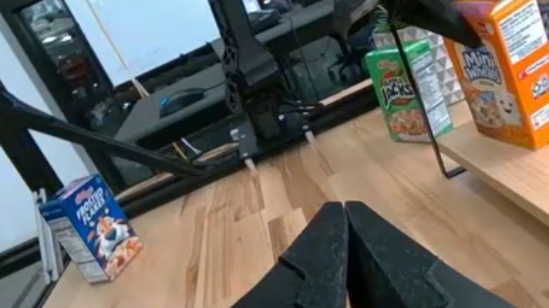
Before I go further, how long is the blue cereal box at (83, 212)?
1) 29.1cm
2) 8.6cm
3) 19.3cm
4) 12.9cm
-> 4
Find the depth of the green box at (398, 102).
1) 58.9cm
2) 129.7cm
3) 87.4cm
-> 1
